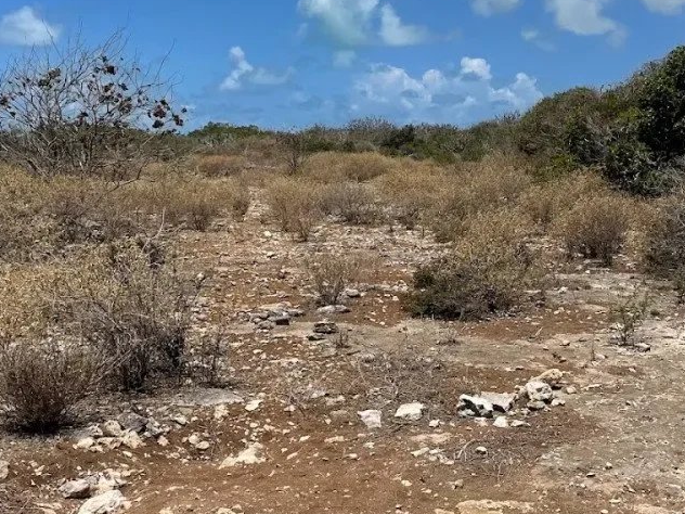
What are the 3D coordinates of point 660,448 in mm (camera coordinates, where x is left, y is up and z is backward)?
(-1813, -1093, -4675)

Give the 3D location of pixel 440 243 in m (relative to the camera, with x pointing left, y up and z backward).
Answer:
(-1.43, 0.20, -12.22)

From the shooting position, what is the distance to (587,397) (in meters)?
5.53

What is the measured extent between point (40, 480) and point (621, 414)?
3.35 metres

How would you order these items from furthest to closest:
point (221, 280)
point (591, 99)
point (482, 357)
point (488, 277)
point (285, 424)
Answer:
1. point (591, 99)
2. point (221, 280)
3. point (488, 277)
4. point (482, 357)
5. point (285, 424)

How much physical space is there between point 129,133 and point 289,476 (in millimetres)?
10031

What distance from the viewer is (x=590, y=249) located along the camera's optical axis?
10.7 meters

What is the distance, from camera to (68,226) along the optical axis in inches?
408

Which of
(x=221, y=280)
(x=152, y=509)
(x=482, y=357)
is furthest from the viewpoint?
(x=221, y=280)

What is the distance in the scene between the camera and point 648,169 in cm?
1408

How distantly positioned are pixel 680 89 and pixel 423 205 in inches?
186

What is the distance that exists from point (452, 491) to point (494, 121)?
83.5 feet

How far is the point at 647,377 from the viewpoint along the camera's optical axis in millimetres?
5907

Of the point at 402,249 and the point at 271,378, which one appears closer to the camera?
the point at 271,378

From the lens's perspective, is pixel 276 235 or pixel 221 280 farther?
pixel 276 235

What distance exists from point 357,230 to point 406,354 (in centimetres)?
760

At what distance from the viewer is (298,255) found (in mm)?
11476

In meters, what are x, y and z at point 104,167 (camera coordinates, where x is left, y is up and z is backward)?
(3.57, 1.35, -13.41)

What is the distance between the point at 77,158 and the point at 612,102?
10282 millimetres

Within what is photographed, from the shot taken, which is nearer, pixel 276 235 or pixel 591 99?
pixel 276 235

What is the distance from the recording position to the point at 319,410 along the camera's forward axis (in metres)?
5.52

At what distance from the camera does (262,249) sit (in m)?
12.2

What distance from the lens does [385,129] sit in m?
34.2
